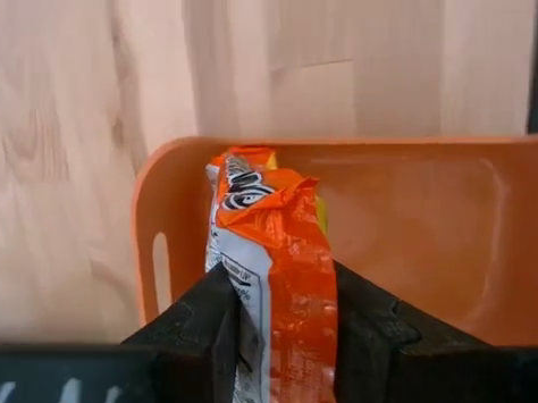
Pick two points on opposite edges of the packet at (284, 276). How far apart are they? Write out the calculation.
Actual span ≈ 2.2 cm
Edge pixels: (231, 279), (334, 275)
Span in the image = √((334 − 231)² + (279 − 275)²) = 103 px
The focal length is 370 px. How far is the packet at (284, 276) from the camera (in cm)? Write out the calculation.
Distance from the camera = focal length × actual span / span in the image = 370 × 2.2 / 103 = 7.9 cm
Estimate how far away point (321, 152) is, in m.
0.224
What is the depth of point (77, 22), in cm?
22.5
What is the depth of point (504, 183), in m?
0.214
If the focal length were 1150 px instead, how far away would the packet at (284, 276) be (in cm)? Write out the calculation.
Distance from the camera = focal length × actual span / span in the image = 1150 × 2.2 / 103 = 24.6 cm
